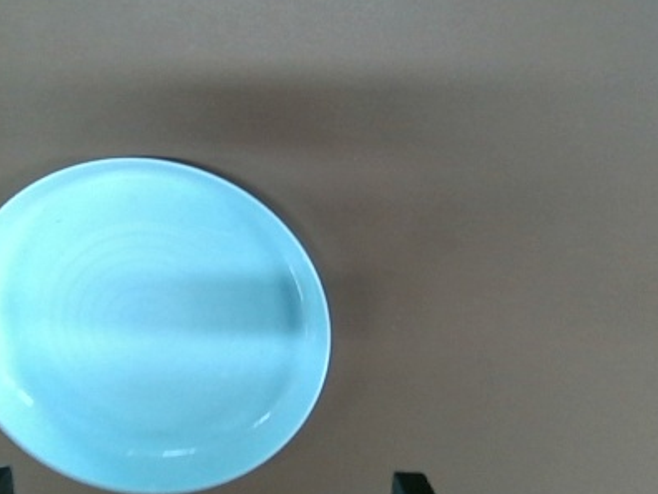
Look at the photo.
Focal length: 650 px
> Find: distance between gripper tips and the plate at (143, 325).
Close to 17.8 cm.
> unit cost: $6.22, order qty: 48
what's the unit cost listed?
The unit cost is $6.22.
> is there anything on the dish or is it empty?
Empty
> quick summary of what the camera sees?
A round light blue plate sits on a plain brownish-grey surface, cut off by the left side of the frame, with dark gripper tips at the bottom edge.
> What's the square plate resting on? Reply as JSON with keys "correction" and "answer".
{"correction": "the plate is round, not square", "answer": "a plain brownish-grey surface"}
